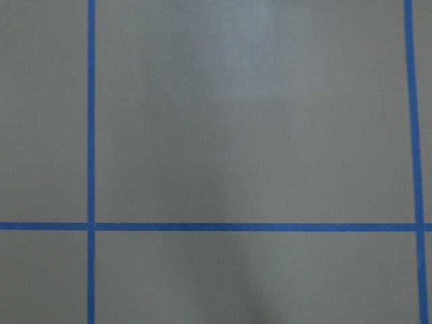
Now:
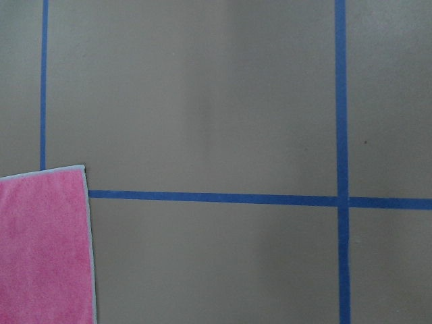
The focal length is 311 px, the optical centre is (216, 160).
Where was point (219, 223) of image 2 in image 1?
out of view
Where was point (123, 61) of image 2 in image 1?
out of view
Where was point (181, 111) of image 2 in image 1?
out of view
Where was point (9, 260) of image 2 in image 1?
out of view
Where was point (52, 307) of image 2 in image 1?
out of view
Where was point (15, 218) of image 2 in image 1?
out of view
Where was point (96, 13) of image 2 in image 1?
out of view
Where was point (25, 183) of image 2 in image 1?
out of view
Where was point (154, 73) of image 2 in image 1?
out of view
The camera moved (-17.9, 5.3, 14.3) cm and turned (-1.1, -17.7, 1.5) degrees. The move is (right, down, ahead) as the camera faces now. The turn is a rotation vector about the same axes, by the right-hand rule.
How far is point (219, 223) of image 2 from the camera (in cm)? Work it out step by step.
Match in image 1: out of view, so can't triangulate
Depth ≈ 34.3 cm
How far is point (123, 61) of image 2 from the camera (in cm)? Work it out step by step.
Match in image 1: out of view, so can't triangulate
Depth ≈ 39.3 cm
